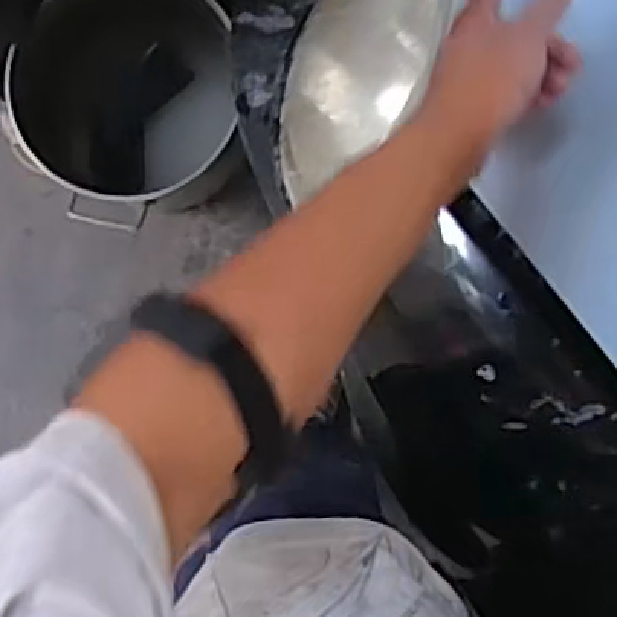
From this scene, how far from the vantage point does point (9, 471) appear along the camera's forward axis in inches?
13.35

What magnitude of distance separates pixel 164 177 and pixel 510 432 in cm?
75.1

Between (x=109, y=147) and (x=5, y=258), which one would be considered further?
(x=5, y=258)

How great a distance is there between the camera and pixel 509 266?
64.8 centimetres

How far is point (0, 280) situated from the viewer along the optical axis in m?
1.440

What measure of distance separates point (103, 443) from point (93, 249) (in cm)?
114.5

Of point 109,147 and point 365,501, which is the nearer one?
point 365,501

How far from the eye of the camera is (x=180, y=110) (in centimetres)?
126.9

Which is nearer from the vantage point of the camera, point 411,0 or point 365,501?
point 411,0

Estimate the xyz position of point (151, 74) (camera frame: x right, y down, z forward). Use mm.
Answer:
(-219, -328, 1231)

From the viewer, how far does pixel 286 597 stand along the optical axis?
0.516 metres

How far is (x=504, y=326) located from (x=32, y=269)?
3.211ft

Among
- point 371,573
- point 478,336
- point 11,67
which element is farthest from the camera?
point 11,67

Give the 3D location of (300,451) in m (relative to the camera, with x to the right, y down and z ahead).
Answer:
(-0.007, 0.125, 0.823)

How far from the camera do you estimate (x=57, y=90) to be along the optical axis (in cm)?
114.9

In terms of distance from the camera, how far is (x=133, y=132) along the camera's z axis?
4.073ft

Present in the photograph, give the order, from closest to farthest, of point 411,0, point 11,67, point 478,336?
point 478,336 → point 411,0 → point 11,67

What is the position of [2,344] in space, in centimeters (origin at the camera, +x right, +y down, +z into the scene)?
(-48.6, 5.4, 144.6)

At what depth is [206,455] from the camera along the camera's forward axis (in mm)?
374

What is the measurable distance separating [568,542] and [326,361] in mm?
346

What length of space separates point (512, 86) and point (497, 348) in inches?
10.04

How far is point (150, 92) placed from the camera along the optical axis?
123.9 cm

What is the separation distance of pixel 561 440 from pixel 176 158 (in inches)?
31.31
